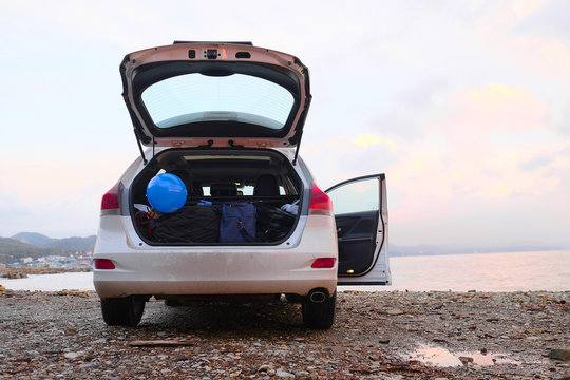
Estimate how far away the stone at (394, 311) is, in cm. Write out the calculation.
Opposite edges: (387, 312), (403, 311)
Real size ≈ 19.4 cm
Size in the image = √((403 - 387)² + (312 - 311)²) = 16 px
Focal length ≈ 460 px
Depth = focal length × real size / size in the image = 460 × 19.4 / 16 = 557.8 cm
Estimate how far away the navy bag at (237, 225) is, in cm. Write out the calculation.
Opposite edges: (237, 202), (237, 243)
Real size ≈ 34.0 cm
Size in the image = 243 - 202 = 41 px
Depth = focal length × real size / size in the image = 460 × 34.0 / 41 = 381.5 cm
